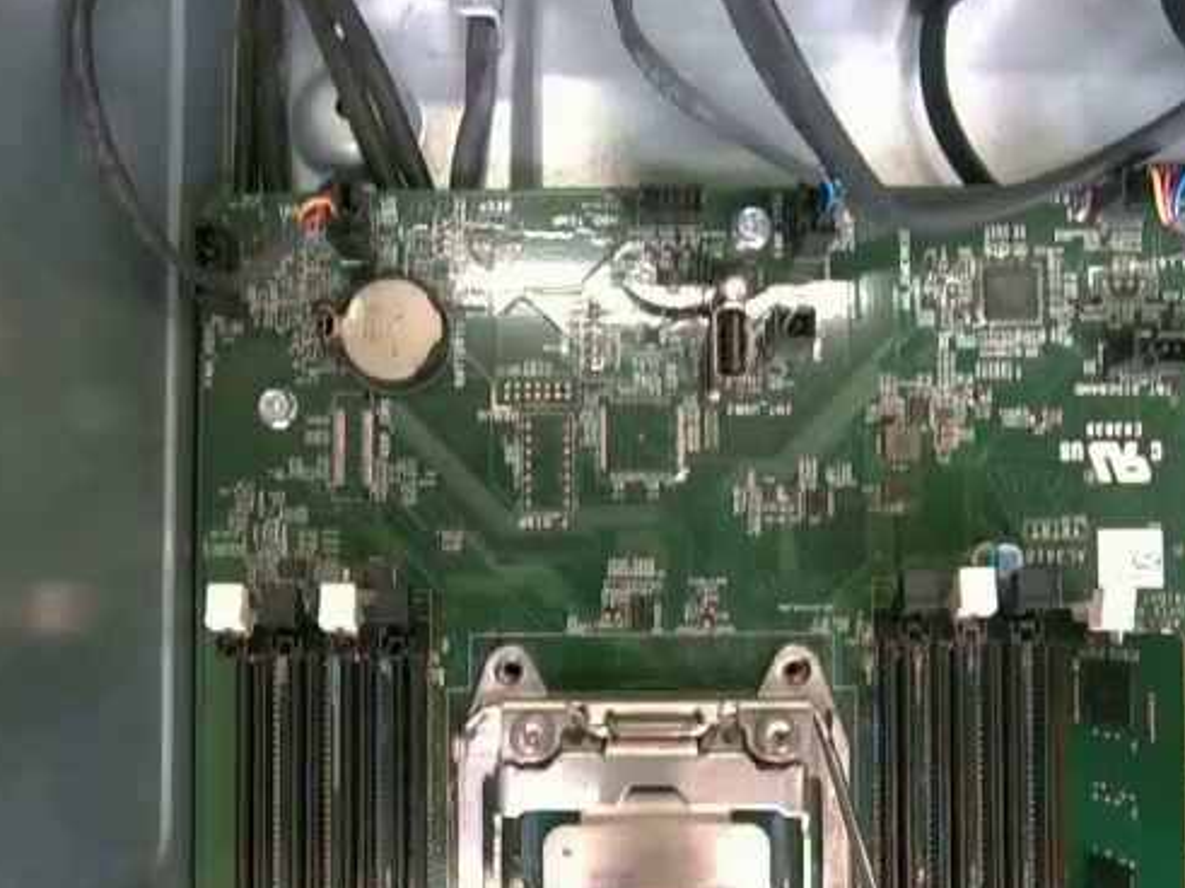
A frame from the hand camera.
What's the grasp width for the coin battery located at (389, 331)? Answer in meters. 0.020 m
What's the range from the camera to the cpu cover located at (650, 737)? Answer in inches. 7.1 in
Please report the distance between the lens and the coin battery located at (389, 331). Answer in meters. 0.184 m
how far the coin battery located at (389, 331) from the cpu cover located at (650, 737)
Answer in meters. 0.092 m
